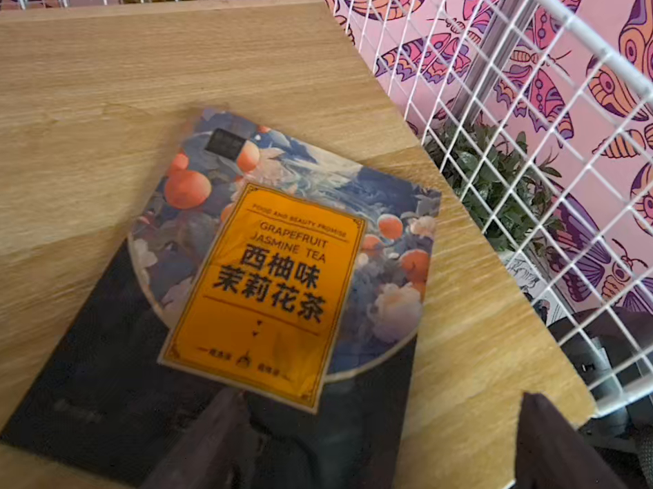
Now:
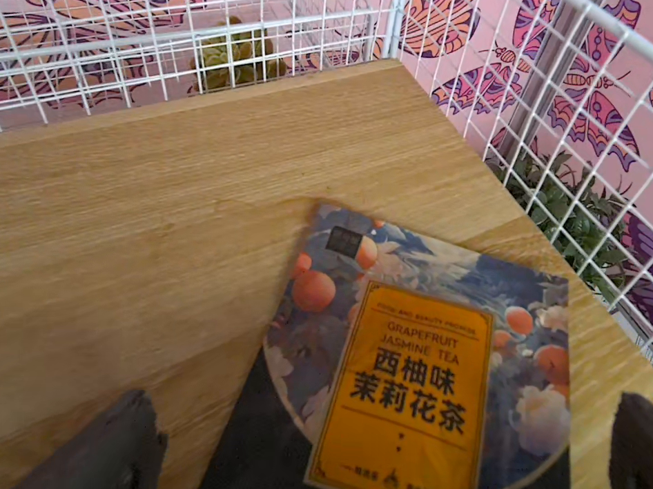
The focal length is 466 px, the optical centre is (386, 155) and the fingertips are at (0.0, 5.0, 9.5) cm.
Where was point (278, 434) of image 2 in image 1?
[135, 319]
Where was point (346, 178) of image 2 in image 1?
[247, 96]
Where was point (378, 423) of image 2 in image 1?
[238, 311]
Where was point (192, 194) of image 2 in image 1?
[81, 96]
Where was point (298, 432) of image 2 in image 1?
[156, 318]
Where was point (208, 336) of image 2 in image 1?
[77, 224]
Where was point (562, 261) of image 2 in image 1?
[453, 197]
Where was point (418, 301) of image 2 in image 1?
[294, 204]
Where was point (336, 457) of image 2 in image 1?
[192, 340]
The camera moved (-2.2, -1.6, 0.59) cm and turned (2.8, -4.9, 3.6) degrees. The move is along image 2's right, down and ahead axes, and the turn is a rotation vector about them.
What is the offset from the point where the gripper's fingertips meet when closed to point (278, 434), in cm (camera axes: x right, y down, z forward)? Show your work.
Same point in image 1: (135, 319)
Lens distortion: small
With the camera's turn undone = (135, 319) rotated by (-2.8, 4.9, -3.6) degrees = (191, 352)
Shift in x = 191 - 278 = -87 px
Pixels from centre = 191 - 386 = -195 px
Depth = (focal length * move right - pixels from centre * move ahead) / shift = (466 * (-2.2) - (-195) * 0.59) / (-87) = (-1025.2 - (-115.05)) / (-87) = -910.15 / (-87) = 10.5 cm
Right of the camera ~ -2.4 cm
Down from the camera ~ 5.9 cm
Offset = (right, down, depth) - fingertips = (-2.4, 5.9, 10.5) - (0.0, 5.0, 9.5) = (-2.4, 0.9, 1.0) cm
Is that point where the fingertips would close? maybe
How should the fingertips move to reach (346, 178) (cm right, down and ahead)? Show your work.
Same point in image 1: (247, 96)
Lens distortion: small
With the camera's turn undone = (247, 96) rotated by (-2.8, 4.9, -3.6) degrees = (287, 127)
Shift in x = 287 - 346 = -59 px
Pixels from centre = 287 - 386 = -99 px
Depth = (focal length * move right - pixels from centre * move ahead) / shift = (466 * (-2.2) - (-99) * 0.59) / (-59) = (-1025.2 - (-58.41)) / (-59) = -966.79 / (-59) = 16.4 cm
Right of the camera = (x - centre x) * depth / focal length = (346 - 386) * 16.4 / 466 = -1.4 cm
Down from the camera = (y - centre y) * depth / focal length = (178 - 155) * 16.4 / 466 = 0.8 cm
Offset = (right, down, depth) - fingertips = (-1.4, 0.8, 16.4) - (0.0, 5.0, 9.5) = (-1.4, -4.2, 6.9) cm
Is that point where the fingertips would close? no
